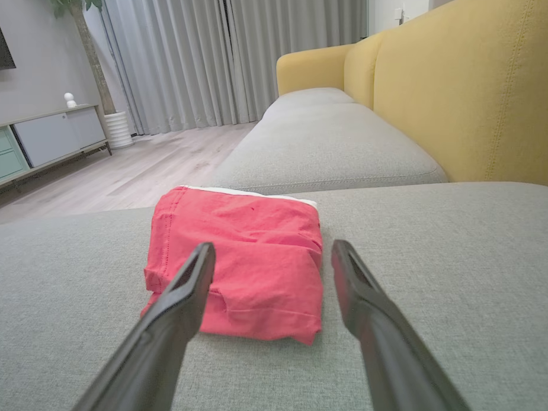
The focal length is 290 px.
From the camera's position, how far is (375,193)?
447mm

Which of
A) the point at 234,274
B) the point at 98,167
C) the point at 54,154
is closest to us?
the point at 234,274

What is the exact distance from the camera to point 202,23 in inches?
132.28

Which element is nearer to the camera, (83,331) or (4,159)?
(83,331)

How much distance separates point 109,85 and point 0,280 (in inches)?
151.07

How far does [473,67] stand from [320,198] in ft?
1.396

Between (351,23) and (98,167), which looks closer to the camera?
(98,167)

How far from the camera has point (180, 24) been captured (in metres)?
3.387

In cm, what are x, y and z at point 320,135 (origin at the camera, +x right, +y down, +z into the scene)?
(13.2, -19.6, 84.6)

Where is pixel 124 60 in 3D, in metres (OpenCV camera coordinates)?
(-1.805, -1.742, 3.579)

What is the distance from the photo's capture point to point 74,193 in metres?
1.935

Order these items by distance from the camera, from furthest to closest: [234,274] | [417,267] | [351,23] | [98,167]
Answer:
[351,23] → [98,167] → [417,267] → [234,274]

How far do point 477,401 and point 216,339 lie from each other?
0.572 feet

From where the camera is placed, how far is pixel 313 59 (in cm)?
260.3

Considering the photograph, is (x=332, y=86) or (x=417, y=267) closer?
(x=417, y=267)

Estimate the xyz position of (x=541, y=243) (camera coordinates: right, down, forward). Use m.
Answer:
(0.266, 0.038, 0.283)

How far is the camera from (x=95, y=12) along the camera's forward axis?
3.332m

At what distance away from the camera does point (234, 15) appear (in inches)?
129.81

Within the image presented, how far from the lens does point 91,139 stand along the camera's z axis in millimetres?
2677

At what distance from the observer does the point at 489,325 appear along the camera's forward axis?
205 mm

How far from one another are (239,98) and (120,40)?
1537 millimetres

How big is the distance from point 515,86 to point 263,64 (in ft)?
10.900

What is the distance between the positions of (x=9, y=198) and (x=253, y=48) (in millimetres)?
2759
